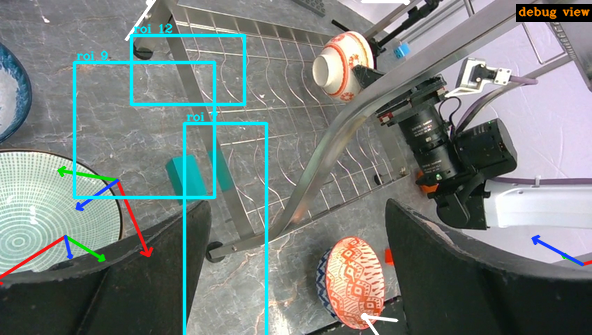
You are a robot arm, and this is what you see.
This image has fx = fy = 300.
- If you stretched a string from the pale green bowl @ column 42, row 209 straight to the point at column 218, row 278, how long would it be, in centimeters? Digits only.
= 17.8
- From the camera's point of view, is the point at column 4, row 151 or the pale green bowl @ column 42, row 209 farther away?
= pale green bowl @ column 42, row 209
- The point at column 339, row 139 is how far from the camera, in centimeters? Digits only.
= 19.0
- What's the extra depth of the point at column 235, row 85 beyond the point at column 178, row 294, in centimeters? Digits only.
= 34.2
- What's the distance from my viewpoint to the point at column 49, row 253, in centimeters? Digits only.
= 23.0
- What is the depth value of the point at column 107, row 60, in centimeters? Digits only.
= 33.8
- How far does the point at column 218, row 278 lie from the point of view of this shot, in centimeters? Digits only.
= 33.9
